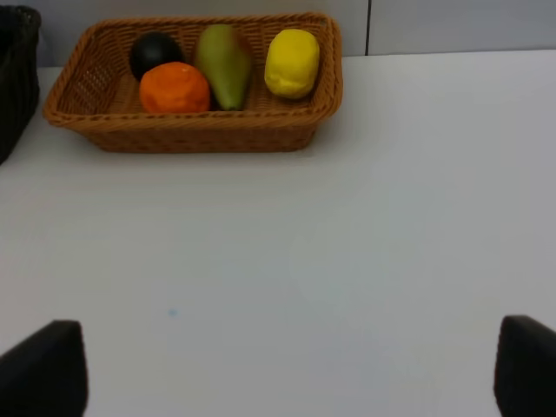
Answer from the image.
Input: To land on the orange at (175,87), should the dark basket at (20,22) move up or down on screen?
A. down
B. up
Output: A. down
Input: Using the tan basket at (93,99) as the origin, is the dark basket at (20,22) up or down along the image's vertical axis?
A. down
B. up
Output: B. up
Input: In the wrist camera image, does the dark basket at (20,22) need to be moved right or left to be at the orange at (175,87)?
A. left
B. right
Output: B. right
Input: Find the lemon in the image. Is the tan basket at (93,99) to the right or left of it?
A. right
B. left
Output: B. left
